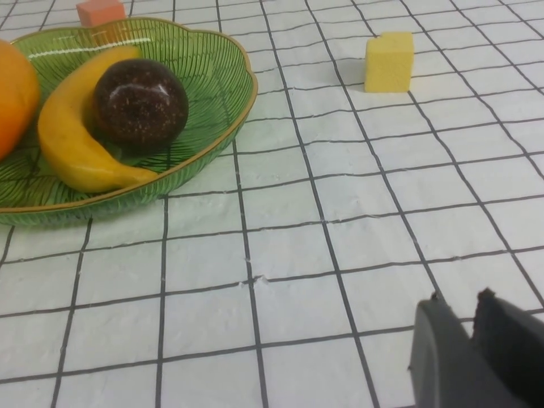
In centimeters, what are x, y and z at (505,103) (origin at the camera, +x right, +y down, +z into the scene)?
(17.4, -7.5, 39.1)

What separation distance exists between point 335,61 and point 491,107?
13.7cm

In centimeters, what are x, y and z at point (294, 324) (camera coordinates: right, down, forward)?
(1.1, 6.0, 25.6)

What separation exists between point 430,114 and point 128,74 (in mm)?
218

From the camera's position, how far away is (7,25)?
57.0 cm

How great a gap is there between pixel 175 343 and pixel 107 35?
0.980 feet

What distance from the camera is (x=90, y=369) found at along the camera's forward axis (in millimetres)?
243

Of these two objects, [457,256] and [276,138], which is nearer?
[457,256]

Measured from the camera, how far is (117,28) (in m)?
0.441

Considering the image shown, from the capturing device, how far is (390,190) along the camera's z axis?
326mm

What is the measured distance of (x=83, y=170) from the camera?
1.044 ft

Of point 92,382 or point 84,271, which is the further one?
point 84,271

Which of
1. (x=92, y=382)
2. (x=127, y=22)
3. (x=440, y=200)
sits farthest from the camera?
(x=127, y=22)

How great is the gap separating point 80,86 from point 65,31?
3.68 inches

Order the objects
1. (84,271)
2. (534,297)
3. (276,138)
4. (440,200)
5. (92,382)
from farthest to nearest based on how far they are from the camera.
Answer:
(276,138)
(440,200)
(84,271)
(534,297)
(92,382)

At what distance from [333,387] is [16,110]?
280 millimetres

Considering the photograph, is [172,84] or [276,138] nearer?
[172,84]

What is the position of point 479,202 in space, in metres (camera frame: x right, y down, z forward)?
(0.125, -0.001, 0.314)

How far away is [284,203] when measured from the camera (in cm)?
32.2

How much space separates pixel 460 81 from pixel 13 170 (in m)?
0.346

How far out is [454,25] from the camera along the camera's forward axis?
19.42 inches

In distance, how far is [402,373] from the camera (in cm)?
23.3

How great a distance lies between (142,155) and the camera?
1.192 ft
